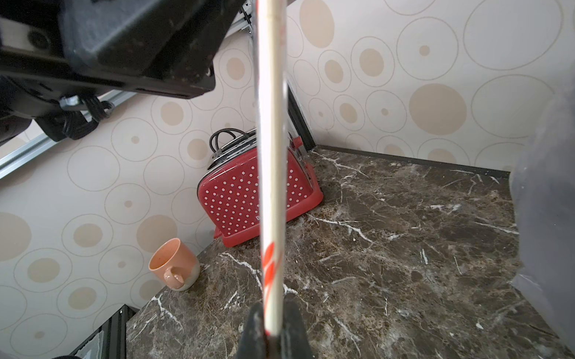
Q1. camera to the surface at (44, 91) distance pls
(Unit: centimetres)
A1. 12.1 centimetres.

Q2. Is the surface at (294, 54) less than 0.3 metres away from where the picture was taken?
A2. Nope.

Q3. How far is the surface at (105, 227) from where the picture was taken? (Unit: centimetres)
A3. 61.0 centimetres.

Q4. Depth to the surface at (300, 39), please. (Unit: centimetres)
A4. 63.9 centimetres.

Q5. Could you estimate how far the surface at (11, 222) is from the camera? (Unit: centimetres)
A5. 50.8 centimetres.

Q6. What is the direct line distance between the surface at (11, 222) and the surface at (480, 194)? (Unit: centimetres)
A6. 93.2 centimetres.

